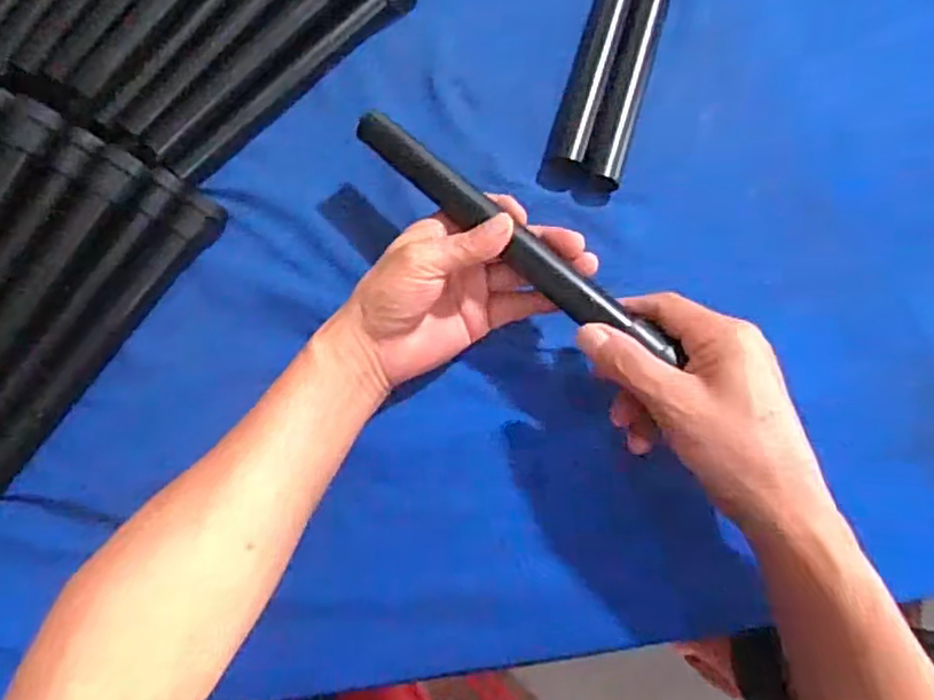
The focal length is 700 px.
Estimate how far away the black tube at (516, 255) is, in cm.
42.7
